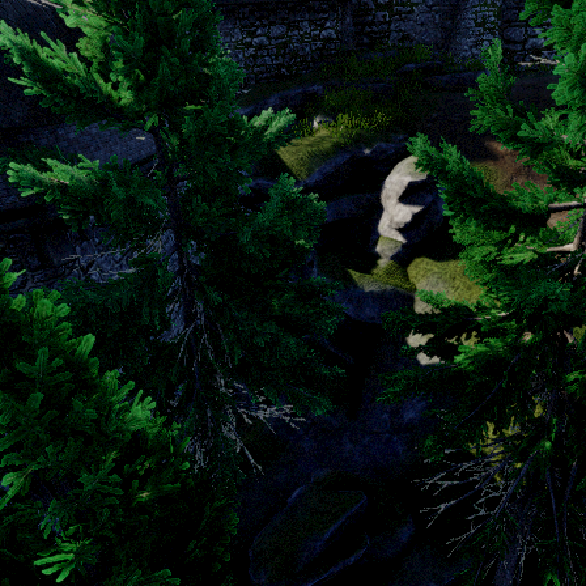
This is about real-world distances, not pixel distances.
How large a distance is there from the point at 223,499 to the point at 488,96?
6.08 meters

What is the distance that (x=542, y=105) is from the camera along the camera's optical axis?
57.0 feet

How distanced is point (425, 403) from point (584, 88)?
840 cm

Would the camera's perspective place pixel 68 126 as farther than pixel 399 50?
No

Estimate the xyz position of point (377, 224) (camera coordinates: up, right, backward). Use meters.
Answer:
(2.31, 2.85, -14.08)

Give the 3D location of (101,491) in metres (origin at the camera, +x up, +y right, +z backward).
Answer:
(-1.38, -1.34, -2.93)

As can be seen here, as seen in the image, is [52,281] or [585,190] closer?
[585,190]

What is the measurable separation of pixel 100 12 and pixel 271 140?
288 centimetres

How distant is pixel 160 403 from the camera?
24.6 ft

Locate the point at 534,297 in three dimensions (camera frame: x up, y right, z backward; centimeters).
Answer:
(-4, 211, -361)

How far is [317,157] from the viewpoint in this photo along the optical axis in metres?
14.6

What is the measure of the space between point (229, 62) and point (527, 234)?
5.42 metres

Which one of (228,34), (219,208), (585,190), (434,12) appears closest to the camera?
(585,190)

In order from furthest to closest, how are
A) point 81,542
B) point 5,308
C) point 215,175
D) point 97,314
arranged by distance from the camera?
1. point 215,175
2. point 97,314
3. point 81,542
4. point 5,308

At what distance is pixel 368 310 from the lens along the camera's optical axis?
1236 centimetres

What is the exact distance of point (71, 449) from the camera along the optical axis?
2.75 m

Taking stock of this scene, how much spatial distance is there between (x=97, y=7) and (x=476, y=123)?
16.5ft

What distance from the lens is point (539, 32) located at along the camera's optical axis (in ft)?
78.5

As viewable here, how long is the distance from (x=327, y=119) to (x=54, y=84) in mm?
12064

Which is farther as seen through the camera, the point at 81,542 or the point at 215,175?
the point at 215,175

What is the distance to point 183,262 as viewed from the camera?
24.4 ft

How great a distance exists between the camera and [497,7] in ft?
73.3

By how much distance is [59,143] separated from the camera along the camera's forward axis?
828cm
